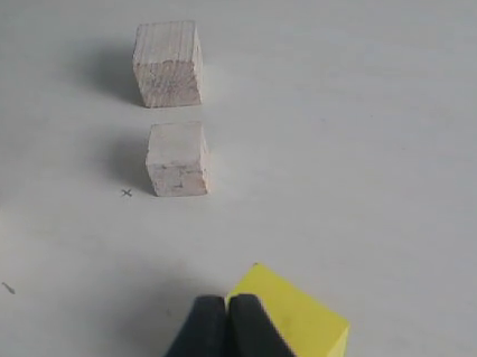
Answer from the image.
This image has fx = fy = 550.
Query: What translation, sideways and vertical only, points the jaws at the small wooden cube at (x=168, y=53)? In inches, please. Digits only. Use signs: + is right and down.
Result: (-1.5, -0.7)
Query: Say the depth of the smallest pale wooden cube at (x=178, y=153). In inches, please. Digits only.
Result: 15.3
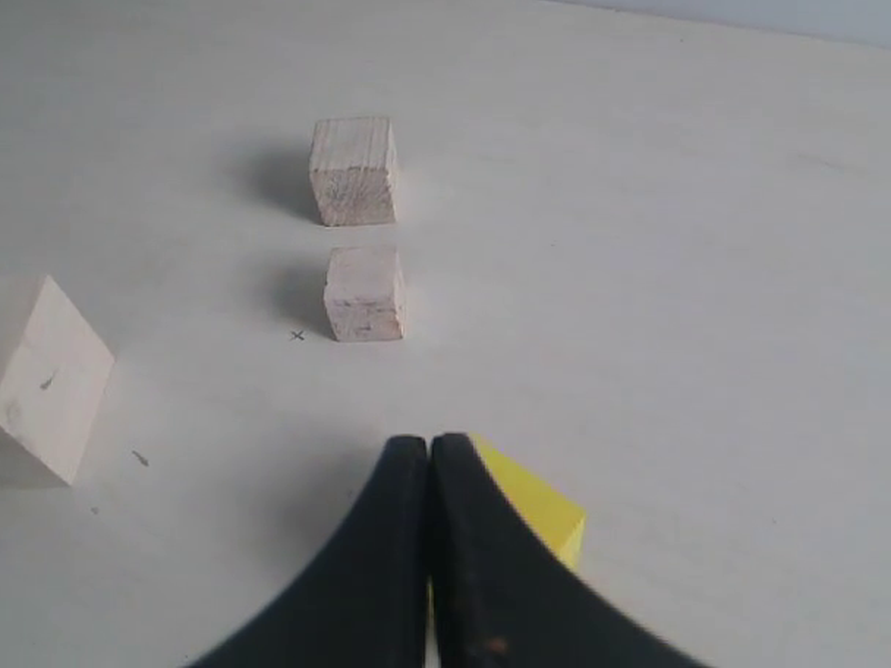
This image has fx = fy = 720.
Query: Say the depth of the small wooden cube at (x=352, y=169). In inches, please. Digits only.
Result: 17.2
